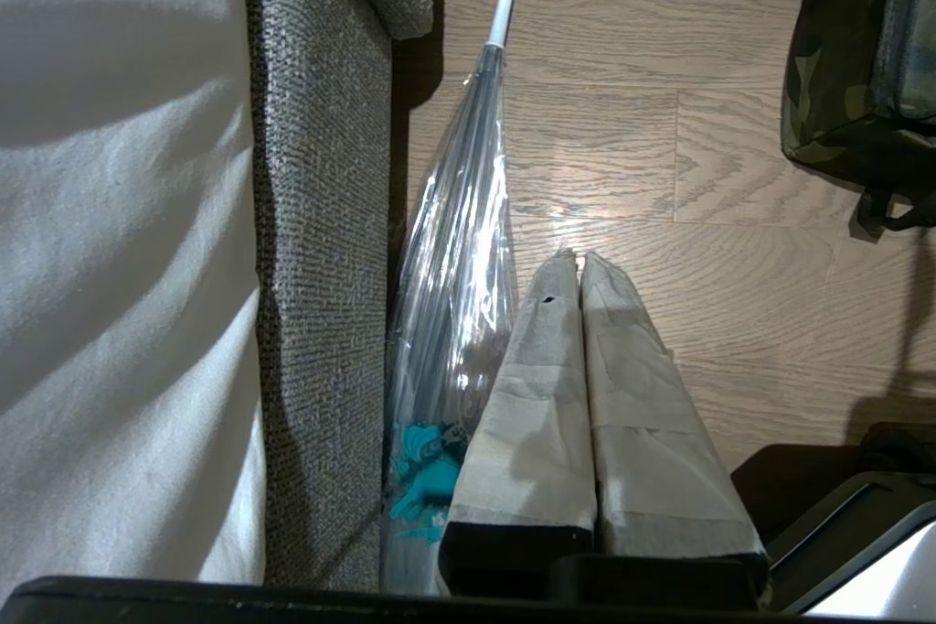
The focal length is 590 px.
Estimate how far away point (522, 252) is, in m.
0.593
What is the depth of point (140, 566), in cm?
17.9
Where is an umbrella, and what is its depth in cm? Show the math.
Pixel: (457, 277)
Edges: (400, 276), (514, 298)
Size in the image = √((514 - 400)² + (298 - 276)²) = 116 px
True size ≈ 10.9 cm
Depth = focal length × true size / size in the image = 590 × 10.9 / 116 = 55.4 cm
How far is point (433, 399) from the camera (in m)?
0.514
